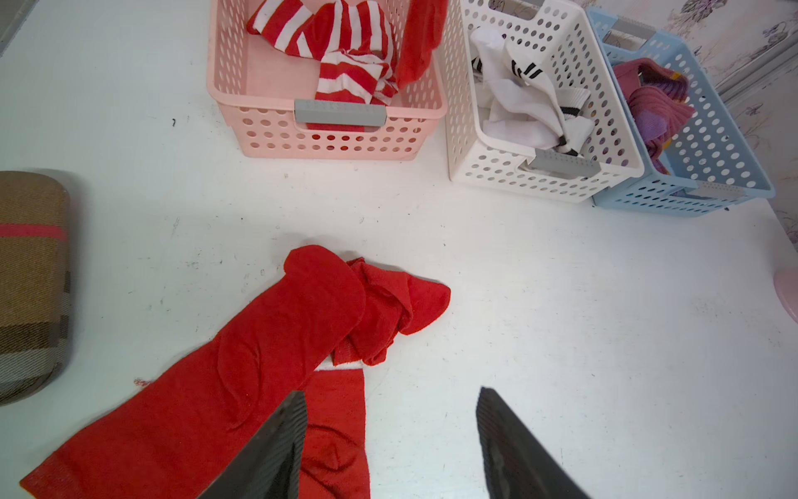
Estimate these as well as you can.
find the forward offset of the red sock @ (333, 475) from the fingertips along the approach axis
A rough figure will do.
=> 2 in
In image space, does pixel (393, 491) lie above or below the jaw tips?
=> below
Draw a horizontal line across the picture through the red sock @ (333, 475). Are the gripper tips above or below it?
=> above
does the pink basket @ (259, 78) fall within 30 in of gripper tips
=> yes
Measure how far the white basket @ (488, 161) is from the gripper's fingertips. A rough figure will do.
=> 11 in
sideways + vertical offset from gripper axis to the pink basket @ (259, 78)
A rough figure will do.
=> 6 in left, 4 in up
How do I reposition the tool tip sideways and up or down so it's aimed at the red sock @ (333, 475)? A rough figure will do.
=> 2 in left, 6 in down
